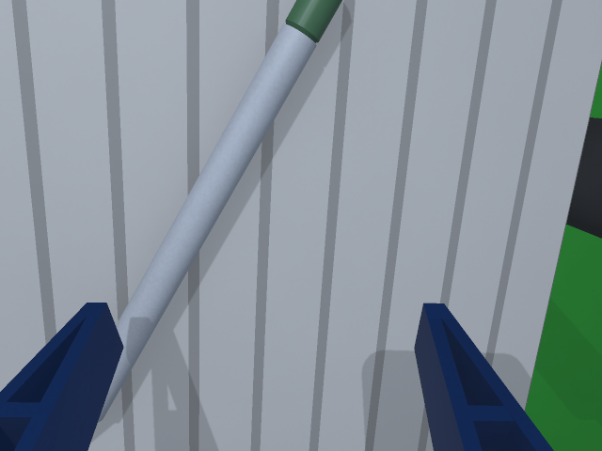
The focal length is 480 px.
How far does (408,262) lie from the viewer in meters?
0.133

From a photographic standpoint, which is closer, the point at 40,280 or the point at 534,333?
the point at 40,280

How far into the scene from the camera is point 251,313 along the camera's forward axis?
129mm

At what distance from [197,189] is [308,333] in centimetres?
5.2

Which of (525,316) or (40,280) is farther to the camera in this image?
(525,316)

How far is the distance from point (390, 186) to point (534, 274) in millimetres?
54

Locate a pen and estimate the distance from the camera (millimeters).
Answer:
(219,178), 109 millimeters

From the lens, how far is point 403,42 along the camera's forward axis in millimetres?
116

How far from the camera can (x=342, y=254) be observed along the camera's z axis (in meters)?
0.129

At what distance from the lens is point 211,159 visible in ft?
0.359

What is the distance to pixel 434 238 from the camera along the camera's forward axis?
13.2 centimetres

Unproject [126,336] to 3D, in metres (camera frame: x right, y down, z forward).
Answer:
(-0.042, 0.027, 0.116)

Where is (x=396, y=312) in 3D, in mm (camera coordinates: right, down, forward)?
(27, 25, 137)

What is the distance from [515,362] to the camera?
0.149 metres

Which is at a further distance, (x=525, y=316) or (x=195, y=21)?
(x=525, y=316)

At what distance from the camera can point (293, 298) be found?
13.0cm

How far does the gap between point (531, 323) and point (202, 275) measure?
0.100 metres

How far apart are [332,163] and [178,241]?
4.3 centimetres
